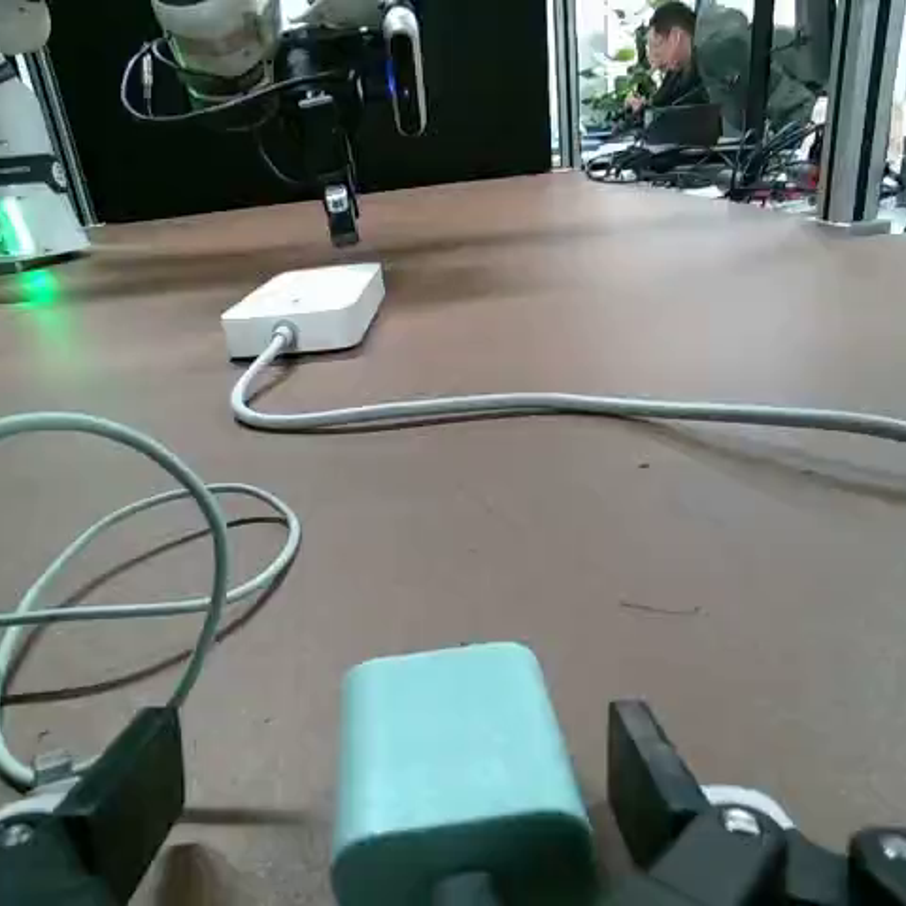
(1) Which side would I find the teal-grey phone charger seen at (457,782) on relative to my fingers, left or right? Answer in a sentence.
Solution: It's right for the teal-grey phone charger seen at (457,782).
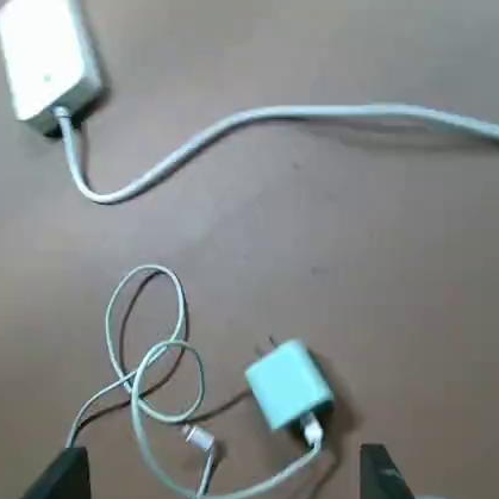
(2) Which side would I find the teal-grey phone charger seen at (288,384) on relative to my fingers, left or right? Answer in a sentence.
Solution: It's right for the teal-grey phone charger seen at (288,384).
